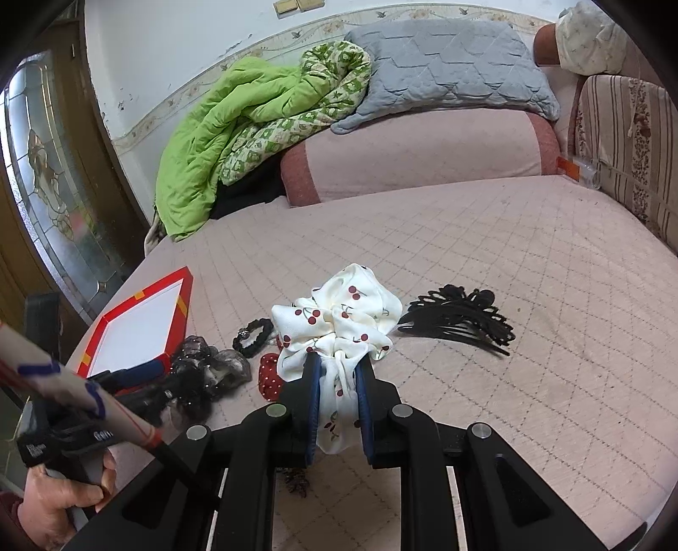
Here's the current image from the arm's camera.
Of the surface at (x=242, y=456) and the bed at (x=530, y=262), which sits deeper in the scene? -> the bed at (x=530, y=262)
Who is nearer to the camera, the surface at (x=246, y=345) or the surface at (x=482, y=315)? -> the surface at (x=482, y=315)
What is the distance between the surface at (x=292, y=457) and the bed at (x=530, y=262), measured point to point? Give it in centimeters. Round it. Write numbers in words. -> thirty-five centimetres
